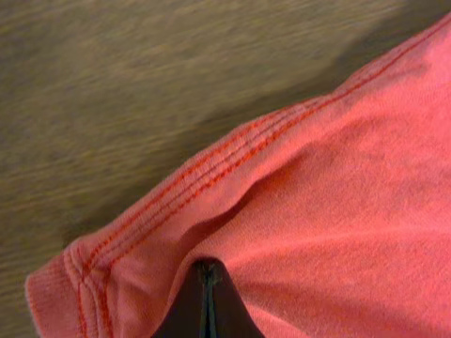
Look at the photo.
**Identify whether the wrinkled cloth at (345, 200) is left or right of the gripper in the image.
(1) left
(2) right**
2

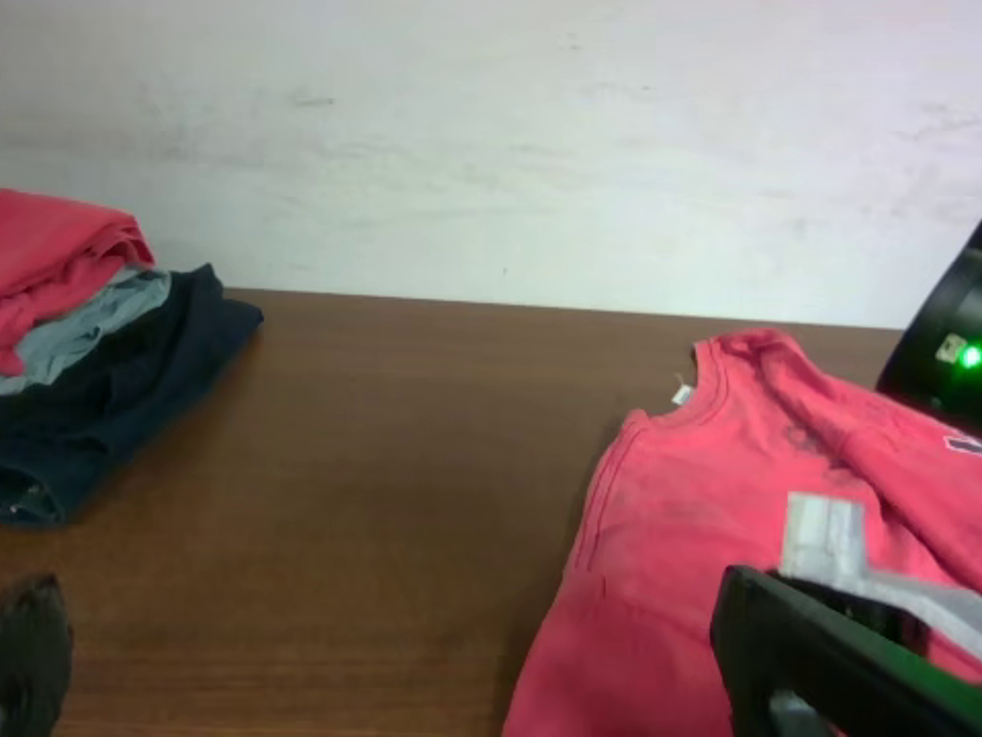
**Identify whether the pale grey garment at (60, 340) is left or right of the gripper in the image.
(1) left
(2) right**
1

